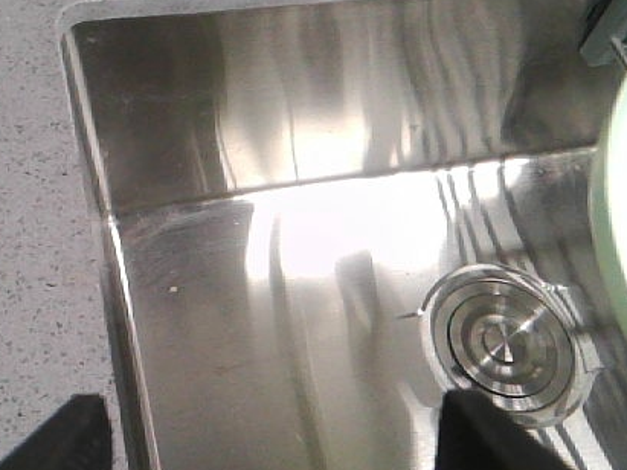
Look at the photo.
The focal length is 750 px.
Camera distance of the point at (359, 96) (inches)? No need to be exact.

about 22 in

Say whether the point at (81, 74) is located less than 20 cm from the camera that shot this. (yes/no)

no

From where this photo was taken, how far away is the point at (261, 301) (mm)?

about 569 mm

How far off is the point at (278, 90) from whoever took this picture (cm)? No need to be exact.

about 52 cm

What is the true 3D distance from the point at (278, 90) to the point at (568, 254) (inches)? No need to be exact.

about 11 in

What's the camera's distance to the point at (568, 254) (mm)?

about 645 mm

